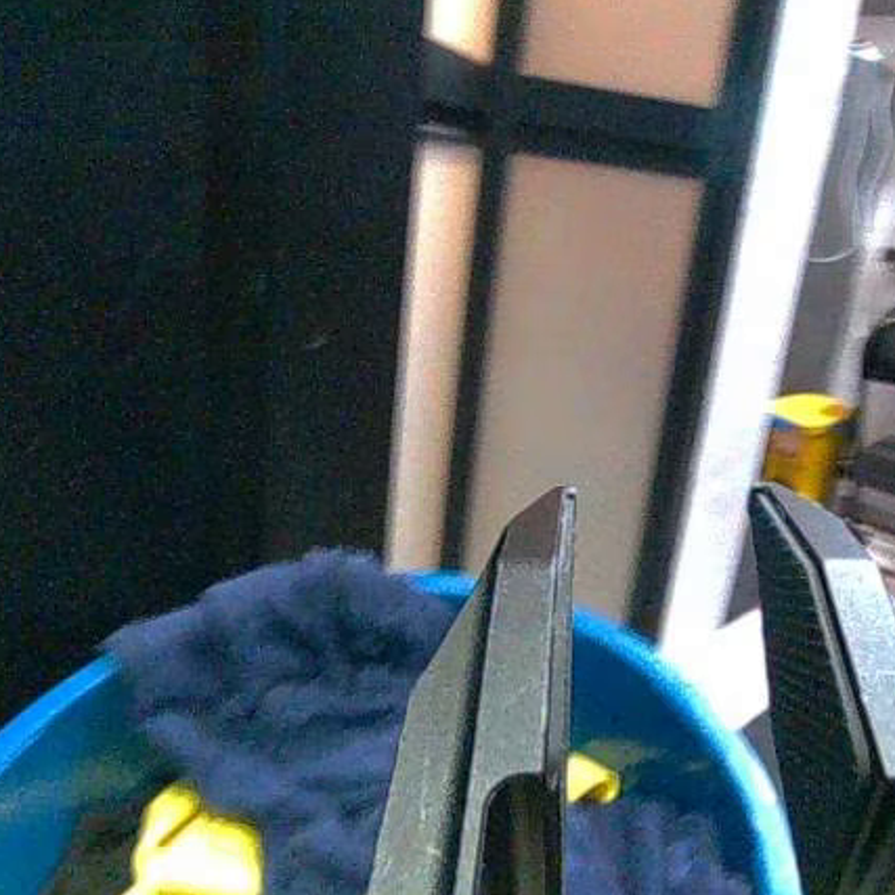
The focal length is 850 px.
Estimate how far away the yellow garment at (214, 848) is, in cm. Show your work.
Real size ≈ 4.7 cm
Opposite edges: (135, 848), (258, 848)
Size in the image = 258 − 135 = 123 px
Depth = focal length × real size ÷ size in the image = 850 × 4.7 ÷ 123 = 32.5 cm
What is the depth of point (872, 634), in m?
0.080
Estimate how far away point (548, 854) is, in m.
0.072
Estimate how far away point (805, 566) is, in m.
0.089
